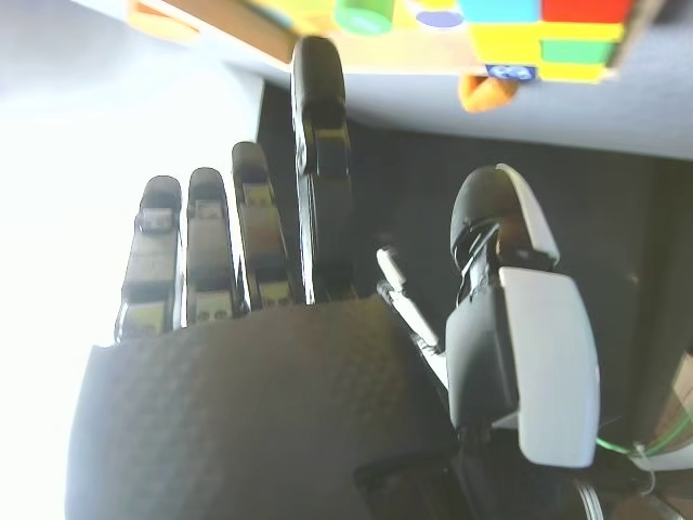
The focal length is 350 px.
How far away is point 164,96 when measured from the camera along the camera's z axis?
367mm

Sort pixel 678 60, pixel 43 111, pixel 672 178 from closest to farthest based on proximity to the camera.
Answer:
pixel 678 60, pixel 43 111, pixel 672 178

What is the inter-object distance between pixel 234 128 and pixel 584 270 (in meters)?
0.603

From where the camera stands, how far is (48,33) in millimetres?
279

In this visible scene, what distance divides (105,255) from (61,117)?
5.58 inches

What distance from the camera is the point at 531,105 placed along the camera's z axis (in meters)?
0.377

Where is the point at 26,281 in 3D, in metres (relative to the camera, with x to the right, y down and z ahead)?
(-0.322, 0.002, 0.327)

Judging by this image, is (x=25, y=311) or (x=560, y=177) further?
(x=560, y=177)

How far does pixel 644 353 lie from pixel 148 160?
818 millimetres

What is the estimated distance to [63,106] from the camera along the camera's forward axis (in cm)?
30.8

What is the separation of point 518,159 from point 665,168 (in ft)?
0.721

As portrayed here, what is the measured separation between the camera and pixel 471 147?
0.615 m

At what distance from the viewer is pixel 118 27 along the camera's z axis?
31.5 cm

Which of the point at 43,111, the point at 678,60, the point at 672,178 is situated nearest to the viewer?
the point at 678,60

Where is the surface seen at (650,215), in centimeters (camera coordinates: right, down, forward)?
(48.9, -10.4, 53.5)

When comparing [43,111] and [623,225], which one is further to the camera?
[623,225]

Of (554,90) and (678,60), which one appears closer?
(678,60)

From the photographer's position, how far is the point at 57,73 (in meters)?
0.295

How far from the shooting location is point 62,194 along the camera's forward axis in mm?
328

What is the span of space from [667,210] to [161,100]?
0.737 metres

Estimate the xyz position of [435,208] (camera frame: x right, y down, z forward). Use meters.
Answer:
(0.163, -0.133, 0.652)

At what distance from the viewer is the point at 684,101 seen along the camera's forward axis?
0.277 metres

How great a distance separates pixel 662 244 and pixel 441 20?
22.87 inches
